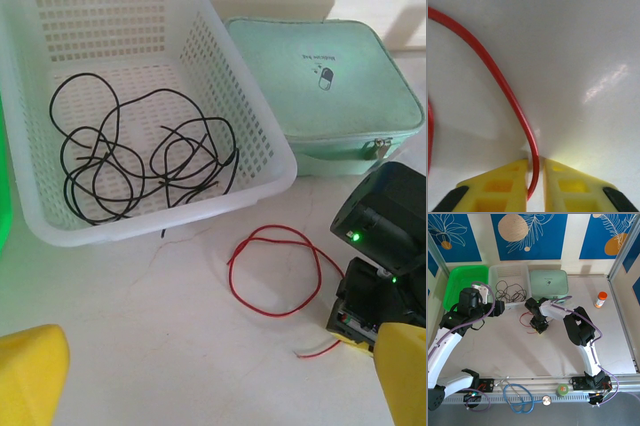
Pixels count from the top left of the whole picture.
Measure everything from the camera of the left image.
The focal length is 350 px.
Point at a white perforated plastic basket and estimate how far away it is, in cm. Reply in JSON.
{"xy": [261, 120], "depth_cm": 39.1}
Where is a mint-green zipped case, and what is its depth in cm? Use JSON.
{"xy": [322, 89], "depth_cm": 45.7}
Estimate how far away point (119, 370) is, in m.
0.340
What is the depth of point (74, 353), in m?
0.340
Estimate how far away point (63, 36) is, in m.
0.464
